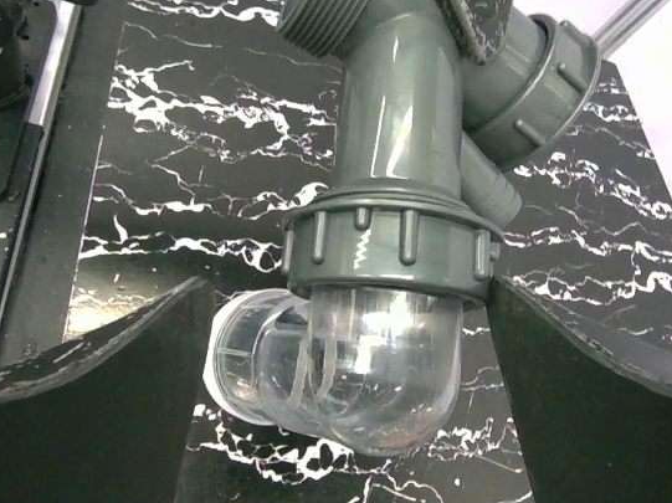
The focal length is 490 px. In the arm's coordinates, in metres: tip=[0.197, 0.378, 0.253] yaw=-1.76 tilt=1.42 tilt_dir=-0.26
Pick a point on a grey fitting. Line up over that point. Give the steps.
Grey fitting: at (524, 97)
Going straight down, the gripper lands at: (345, 283)
Offset right in the image ≈ 0.055 m
Offset up in the image ≈ 0.065 m
Image right, in the arm's axes = (cos(yaw), sin(yaw)) = (cos(-1.76), sin(-1.76)) = (-0.188, -0.982)
Image up, in the arm's axes = (-sin(yaw), cos(yaw)) = (0.982, -0.188)
Move = offset right × image right + offset up × image up = 0.055 × (-0.188, -0.982) + 0.065 × (0.982, -0.188) = (0.053, -0.066) m
New position = tip + move = (0.197, 0.378) + (0.053, -0.066) = (0.250, 0.312) m
Length of the move = √(0.053² + (-0.066)²) = 0.085 m
Already lined up (within 0.02 m)? 0.085 ≥ 0.02, so no
